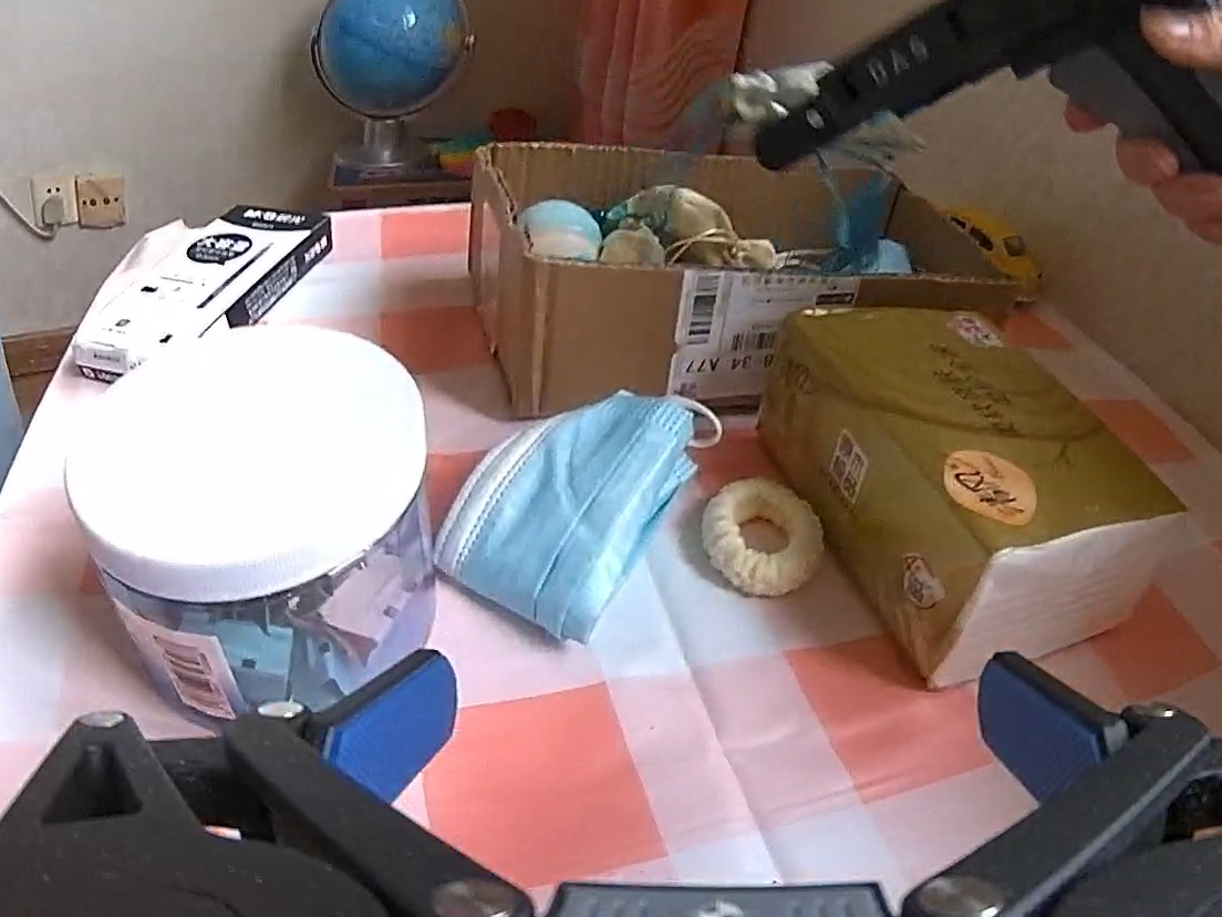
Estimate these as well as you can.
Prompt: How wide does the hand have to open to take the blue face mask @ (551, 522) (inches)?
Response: Best guess: 2.2 inches.

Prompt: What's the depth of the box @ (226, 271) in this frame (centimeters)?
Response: Depth: 33.6 centimeters.

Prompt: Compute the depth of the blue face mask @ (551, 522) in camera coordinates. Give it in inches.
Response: I'd estimate 9.3 inches.

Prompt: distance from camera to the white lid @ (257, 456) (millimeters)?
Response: Roughly 175 millimeters from the viewpoint.

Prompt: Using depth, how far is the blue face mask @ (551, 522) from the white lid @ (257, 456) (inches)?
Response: Looks like 3.5 inches.

